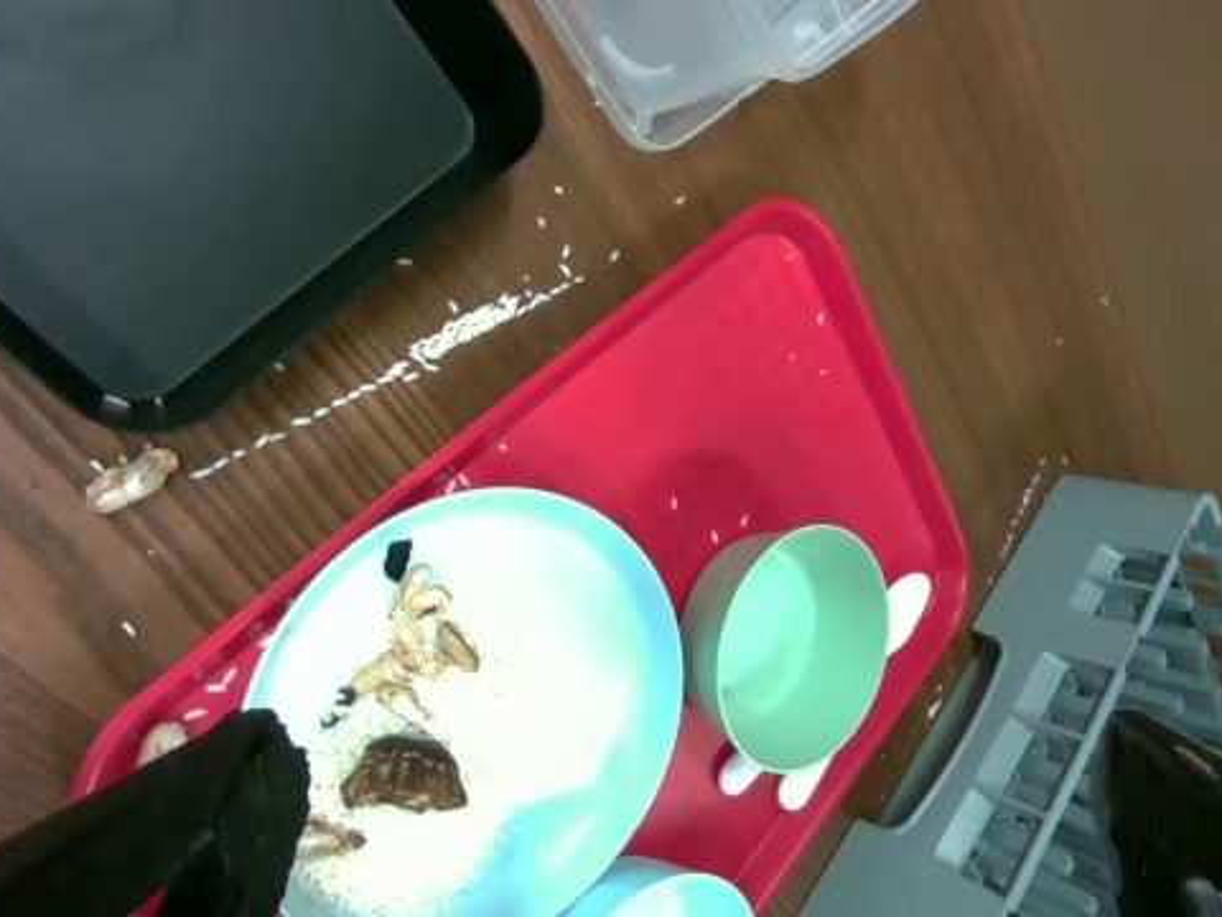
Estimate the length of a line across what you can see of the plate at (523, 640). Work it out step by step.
Real size ≈ 17.5 cm
Edge pixels: (248, 701), (681, 701)
Size in the image = 681 - 248 = 433 px
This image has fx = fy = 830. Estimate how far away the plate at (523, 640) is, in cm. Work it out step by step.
Depth = focal length · real size / size in the image = 830 · 17.5 / 433 = 33.5 cm
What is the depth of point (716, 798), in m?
0.424
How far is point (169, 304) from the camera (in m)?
0.266
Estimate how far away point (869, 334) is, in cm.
45.8
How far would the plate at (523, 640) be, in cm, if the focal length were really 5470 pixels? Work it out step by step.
Depth = focal length · real size / size in the image = 5470 · 17.5 / 433 = 221.1 cm
